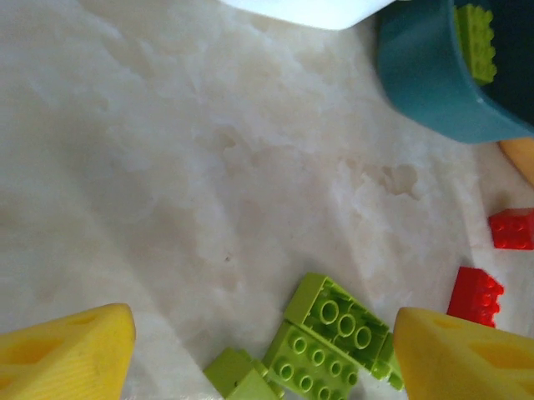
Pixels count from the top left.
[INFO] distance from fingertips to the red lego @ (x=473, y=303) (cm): 24
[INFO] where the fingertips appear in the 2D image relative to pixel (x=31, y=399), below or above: above
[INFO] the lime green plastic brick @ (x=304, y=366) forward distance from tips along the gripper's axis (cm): 6
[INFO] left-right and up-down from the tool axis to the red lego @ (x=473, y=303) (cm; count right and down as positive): (17, 11)
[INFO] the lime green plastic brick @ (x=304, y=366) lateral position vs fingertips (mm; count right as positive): 24
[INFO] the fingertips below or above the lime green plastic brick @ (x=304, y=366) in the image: above
